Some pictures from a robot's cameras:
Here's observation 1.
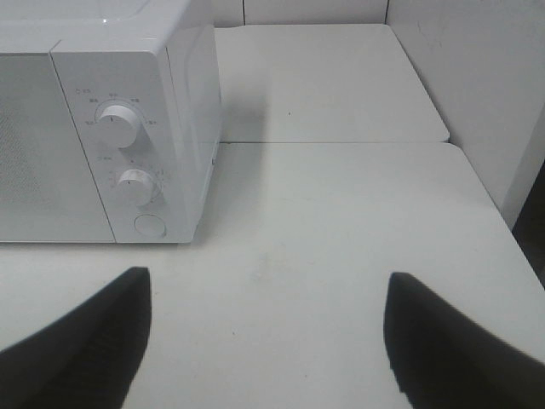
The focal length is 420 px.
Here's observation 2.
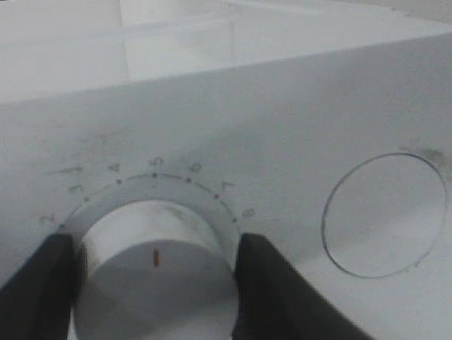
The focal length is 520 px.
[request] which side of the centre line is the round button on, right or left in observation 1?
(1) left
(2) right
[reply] 1
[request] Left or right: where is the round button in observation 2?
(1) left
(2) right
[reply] 2
